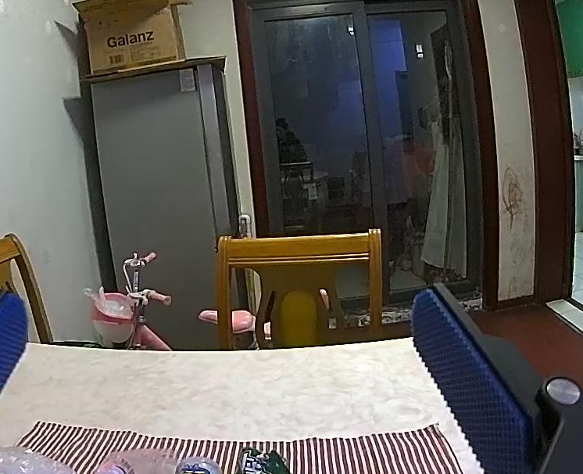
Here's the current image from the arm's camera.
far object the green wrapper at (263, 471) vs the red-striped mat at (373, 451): The red-striped mat
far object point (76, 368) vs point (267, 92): Point (267, 92)
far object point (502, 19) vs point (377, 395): Point (502, 19)
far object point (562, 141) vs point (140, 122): Point (562, 141)
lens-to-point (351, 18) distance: 2.7 meters
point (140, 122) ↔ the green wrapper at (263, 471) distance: 1.8 meters
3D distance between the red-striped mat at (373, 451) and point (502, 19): 2.9 meters
